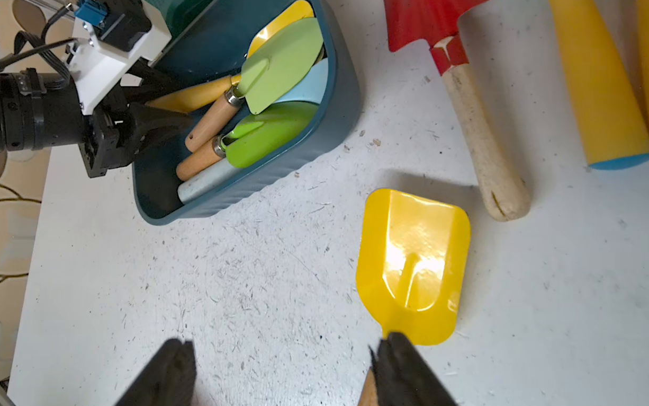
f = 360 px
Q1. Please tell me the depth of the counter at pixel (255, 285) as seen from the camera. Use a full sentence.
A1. From the viewpoint of this photo, the counter at pixel (255, 285) is 0.327 meters away.

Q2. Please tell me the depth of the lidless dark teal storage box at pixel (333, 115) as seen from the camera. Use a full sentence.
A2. From the viewpoint of this photo, the lidless dark teal storage box at pixel (333, 115) is 0.246 meters away.

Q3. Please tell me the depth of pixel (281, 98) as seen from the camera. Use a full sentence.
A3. From the viewpoint of this photo, pixel (281, 98) is 0.294 meters away.

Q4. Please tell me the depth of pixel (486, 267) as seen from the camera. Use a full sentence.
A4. From the viewpoint of this photo, pixel (486, 267) is 0.236 meters away.

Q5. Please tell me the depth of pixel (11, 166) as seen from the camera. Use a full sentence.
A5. From the viewpoint of this photo, pixel (11, 166) is 0.629 meters away.

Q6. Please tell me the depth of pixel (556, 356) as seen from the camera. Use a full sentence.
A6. From the viewpoint of this photo, pixel (556, 356) is 0.216 meters away.

